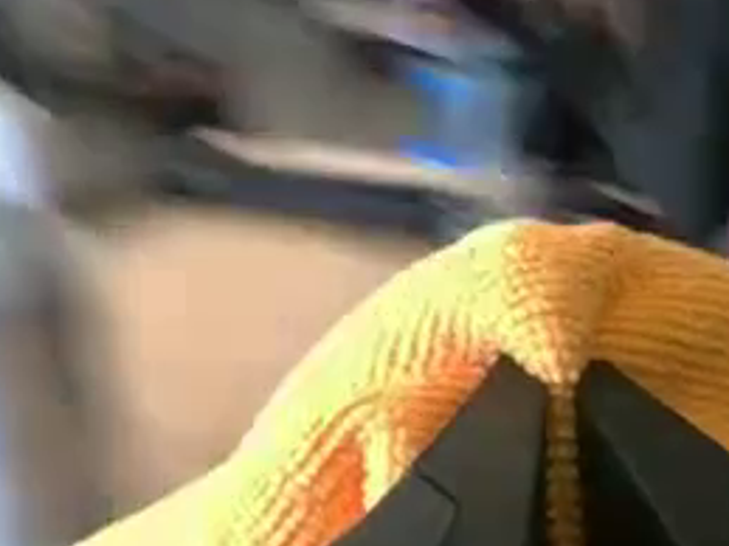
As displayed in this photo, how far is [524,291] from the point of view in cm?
9.5

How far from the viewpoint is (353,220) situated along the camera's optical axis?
74.9 cm

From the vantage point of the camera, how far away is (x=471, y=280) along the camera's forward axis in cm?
9.9

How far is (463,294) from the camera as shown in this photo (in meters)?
0.10

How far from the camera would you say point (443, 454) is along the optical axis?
0.08 m

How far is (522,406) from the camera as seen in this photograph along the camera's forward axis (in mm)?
87

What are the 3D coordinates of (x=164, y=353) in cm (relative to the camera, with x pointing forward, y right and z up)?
(56.1, -11.7, -4.7)

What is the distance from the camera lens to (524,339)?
0.09m

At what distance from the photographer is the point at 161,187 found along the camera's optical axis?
824 millimetres

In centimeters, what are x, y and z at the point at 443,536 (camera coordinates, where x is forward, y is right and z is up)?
(6.4, 0.6, -1.8)

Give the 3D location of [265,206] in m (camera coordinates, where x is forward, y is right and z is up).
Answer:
(0.788, -0.081, 0.057)

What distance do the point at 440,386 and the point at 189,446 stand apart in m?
0.40

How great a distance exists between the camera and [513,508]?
68mm

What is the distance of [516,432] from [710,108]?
197mm

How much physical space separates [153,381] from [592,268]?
0.46 metres
